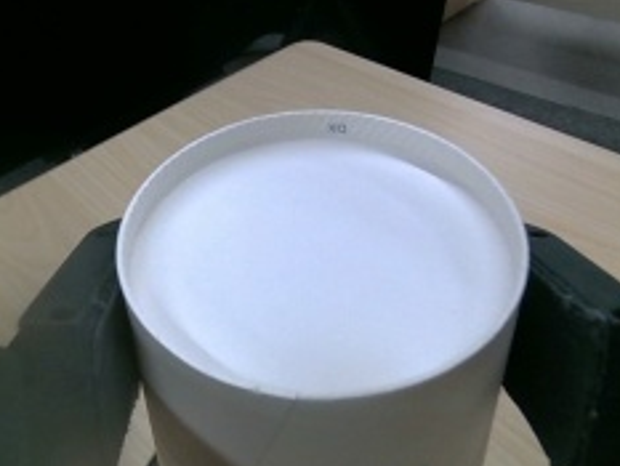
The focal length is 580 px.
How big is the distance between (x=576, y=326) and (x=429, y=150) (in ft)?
0.107

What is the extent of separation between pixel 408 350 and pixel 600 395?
0.025 meters

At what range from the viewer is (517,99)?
1.778 meters

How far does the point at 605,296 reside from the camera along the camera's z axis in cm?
7.8

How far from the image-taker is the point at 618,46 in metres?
1.795

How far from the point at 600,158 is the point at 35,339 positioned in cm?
45.2

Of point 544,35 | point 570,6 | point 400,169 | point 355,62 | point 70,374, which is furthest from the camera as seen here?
point 544,35

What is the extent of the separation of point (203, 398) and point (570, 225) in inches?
14.61

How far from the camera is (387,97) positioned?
518 millimetres

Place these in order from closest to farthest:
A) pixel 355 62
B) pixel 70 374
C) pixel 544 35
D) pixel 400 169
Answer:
pixel 70 374
pixel 400 169
pixel 355 62
pixel 544 35

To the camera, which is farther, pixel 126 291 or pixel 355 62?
pixel 355 62

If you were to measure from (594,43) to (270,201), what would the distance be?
79.64 inches

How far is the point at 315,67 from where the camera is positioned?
0.567 metres

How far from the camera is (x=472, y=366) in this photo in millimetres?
70

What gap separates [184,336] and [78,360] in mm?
13

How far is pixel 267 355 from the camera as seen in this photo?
72 mm

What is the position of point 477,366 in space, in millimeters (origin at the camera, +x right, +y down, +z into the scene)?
(20, 16, 71)

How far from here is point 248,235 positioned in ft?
0.277

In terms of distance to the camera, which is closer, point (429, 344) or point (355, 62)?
point (429, 344)

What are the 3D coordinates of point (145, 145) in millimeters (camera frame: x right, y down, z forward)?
(-143, -76, 489)

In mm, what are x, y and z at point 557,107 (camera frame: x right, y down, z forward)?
(715, -365, 1732)

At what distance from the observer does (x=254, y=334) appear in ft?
0.242
